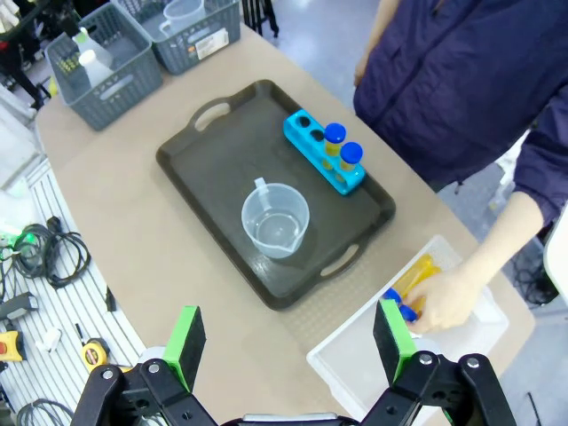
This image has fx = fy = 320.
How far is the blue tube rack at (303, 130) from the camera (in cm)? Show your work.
Real size ≈ 17.4 cm
Edges: (288, 117), (356, 185)
Size in pixels = √((356 − 288)² + (185 − 117)²) = 96 px
Distance from the camera = focal length × real size / size in pixels = 320 × 17.4 / 96 = 58.0 cm
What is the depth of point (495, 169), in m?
1.57
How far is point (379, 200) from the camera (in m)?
0.56
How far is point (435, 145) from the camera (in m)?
0.59
